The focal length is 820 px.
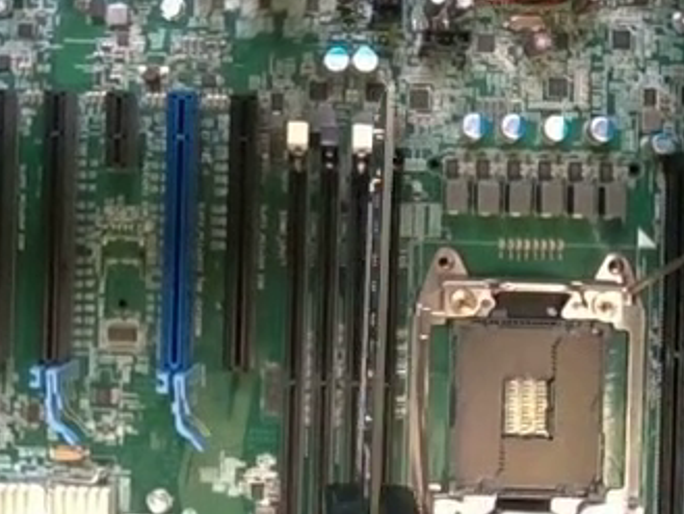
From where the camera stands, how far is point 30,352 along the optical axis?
10.74 inches

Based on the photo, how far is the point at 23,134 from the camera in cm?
26.8

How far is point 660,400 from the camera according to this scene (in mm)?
281

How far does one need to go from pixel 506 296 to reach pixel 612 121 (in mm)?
66

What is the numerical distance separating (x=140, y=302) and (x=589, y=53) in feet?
0.565

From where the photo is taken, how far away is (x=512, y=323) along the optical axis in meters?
0.276

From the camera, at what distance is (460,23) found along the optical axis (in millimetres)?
271

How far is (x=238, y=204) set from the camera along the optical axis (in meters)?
0.266

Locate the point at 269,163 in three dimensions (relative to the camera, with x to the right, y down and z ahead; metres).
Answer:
(-0.024, -0.031, 0.272)

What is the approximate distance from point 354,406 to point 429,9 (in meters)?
0.133

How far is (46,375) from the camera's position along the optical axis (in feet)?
0.851

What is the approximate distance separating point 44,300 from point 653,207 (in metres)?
0.203

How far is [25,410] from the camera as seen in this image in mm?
274

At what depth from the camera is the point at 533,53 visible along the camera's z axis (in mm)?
271

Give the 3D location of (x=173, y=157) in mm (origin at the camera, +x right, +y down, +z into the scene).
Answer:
(-54, -32, 261)

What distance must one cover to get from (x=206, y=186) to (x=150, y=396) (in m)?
0.073

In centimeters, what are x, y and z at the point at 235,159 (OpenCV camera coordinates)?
(-3.5, -3.2, 26.4)

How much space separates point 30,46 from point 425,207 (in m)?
0.144
